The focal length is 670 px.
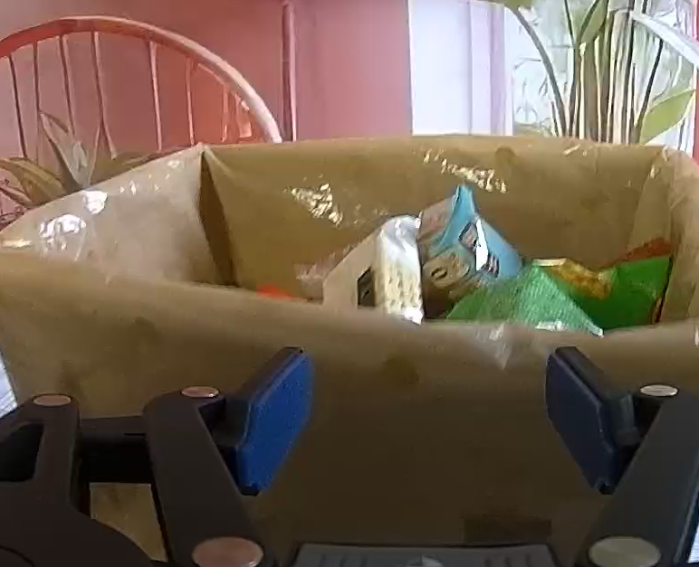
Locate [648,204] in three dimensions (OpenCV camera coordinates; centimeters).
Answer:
(14.7, -3.7, 31.0)

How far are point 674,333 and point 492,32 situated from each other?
456mm

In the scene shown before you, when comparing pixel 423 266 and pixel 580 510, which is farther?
pixel 423 266

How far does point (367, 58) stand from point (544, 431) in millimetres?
455

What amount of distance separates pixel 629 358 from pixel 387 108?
45.7 centimetres

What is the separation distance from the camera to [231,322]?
0.203 meters

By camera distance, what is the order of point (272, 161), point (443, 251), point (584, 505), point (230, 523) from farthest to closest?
point (272, 161)
point (443, 251)
point (584, 505)
point (230, 523)

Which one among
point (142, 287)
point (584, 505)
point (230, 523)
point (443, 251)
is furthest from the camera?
point (443, 251)

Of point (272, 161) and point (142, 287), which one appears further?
point (272, 161)

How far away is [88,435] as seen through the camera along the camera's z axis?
0.089 metres

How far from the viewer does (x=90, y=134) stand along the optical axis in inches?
23.39

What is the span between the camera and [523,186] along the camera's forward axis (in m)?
0.350

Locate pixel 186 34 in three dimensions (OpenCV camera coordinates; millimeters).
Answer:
(-147, -214, 556)

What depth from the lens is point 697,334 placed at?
0.533 ft

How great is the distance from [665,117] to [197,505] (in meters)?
0.619

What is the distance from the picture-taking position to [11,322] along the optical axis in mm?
256

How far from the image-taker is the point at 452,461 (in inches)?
7.73

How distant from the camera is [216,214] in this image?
0.424m

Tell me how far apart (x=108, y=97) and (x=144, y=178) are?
260 mm

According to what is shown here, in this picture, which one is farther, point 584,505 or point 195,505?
point 584,505

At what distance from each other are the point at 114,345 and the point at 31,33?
1.510ft

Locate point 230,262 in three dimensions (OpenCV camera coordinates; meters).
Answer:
(-0.077, -0.013, 0.435)

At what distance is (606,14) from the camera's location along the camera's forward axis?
1.761 ft
